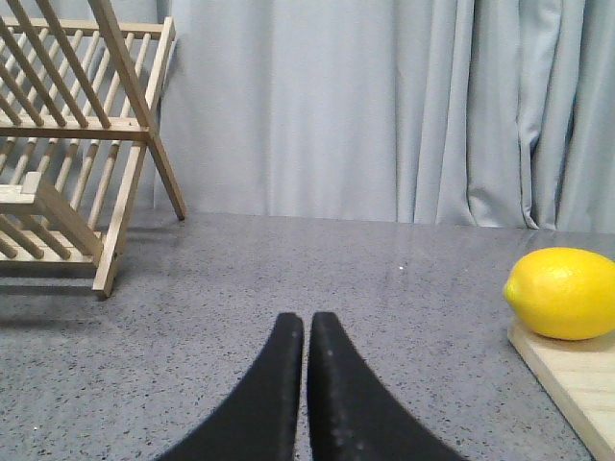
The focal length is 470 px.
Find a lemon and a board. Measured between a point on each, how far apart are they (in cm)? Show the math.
Lemon: pixel (558, 288), depth ~ 31.8 cm
Board: pixel (575, 370), depth ~ 30.6 cm
Offset in the image plane ~ 5.1 cm
Depth offset = 31.8 - 30.6 = 1.2 cm
Straight-line distance = sqrt(offset in the image plane**2 + depth offset**2) = sqrt(5.1**2 + 1.2**2) = 5.2 cm
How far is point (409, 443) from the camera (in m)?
0.066
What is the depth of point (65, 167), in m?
0.529
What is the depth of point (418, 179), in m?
0.709
